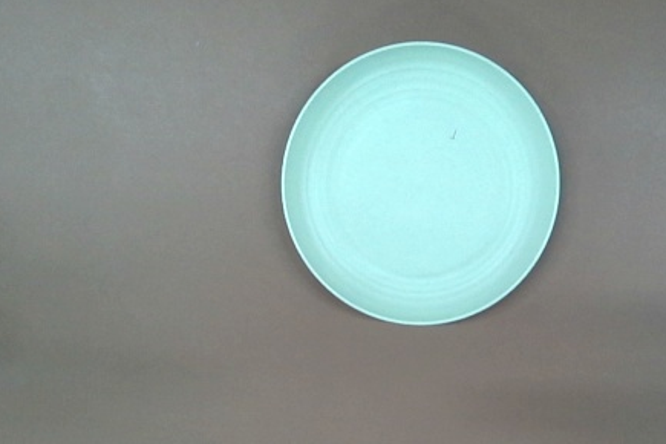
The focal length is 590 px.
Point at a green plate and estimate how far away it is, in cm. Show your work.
Location: (421, 184)
Endpoints: (321, 84), (519, 282)
Apparent size = √((519 - 321)² + (282 - 84)²) = 280 px
True size ≈ 22.7 cm
Distance = focal length · true size / apparent size = 590 · 22.7 / 280 = 47.8 cm
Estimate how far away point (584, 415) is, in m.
0.543
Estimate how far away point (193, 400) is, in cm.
55.1
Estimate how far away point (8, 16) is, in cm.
48.3
